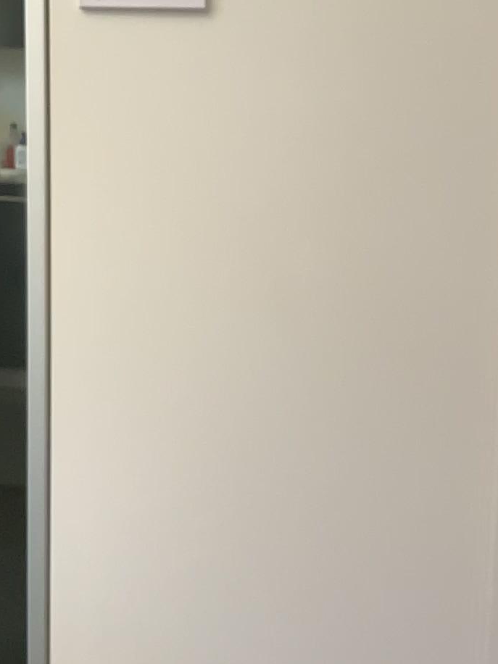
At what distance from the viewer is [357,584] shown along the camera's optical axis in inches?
77.2

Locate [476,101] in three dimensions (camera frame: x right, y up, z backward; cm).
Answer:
(34, 35, -175)

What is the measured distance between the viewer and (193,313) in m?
1.92

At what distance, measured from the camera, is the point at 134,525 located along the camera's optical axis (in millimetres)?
2023

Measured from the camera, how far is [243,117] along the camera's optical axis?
1827mm

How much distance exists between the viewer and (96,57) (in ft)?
6.09

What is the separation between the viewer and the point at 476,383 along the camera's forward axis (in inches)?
72.6

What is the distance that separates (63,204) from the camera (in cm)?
192

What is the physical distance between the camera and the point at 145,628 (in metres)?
2.06

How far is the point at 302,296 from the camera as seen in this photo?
1.87 meters

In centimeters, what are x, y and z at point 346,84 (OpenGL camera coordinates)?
(15, 38, -178)

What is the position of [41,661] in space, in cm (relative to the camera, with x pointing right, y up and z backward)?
(-36, -57, -211)
